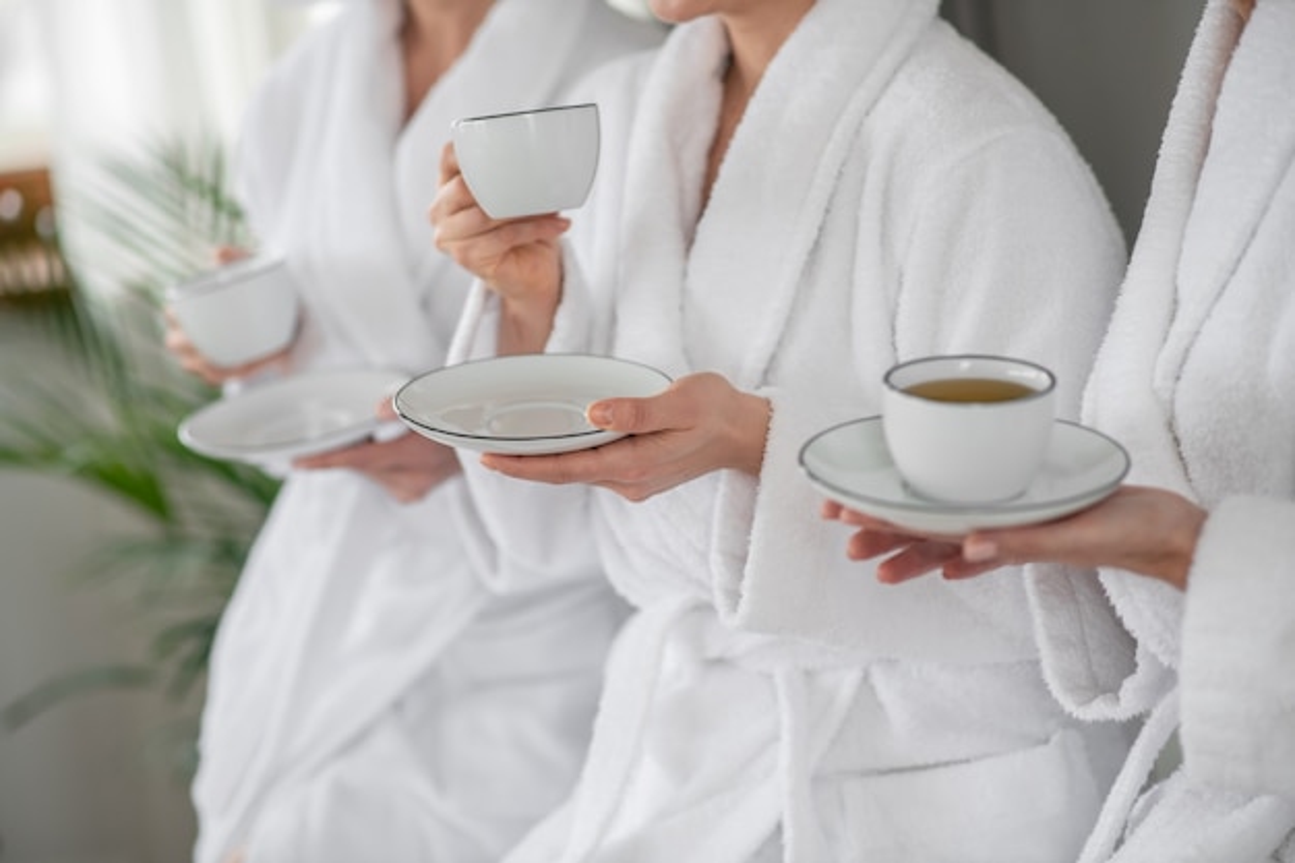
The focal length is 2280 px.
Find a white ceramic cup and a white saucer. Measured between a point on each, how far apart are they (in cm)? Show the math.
White ceramic cup: pixel (969, 425), depth: about 104.4 cm
White saucer: pixel (892, 499), depth: about 106.8 cm
Gap across the image: about 4.8 cm
Depth gap = 106.8 - 104.4 = 2.4 cm
Straight-line distance = sqrt(gap across the image^2 + depth gap^2) = sqrt(4.8^2 + 2.4^2) = 5.4 cm
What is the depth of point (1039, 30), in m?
1.49
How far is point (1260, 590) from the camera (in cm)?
111.7
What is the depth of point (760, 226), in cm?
139.4
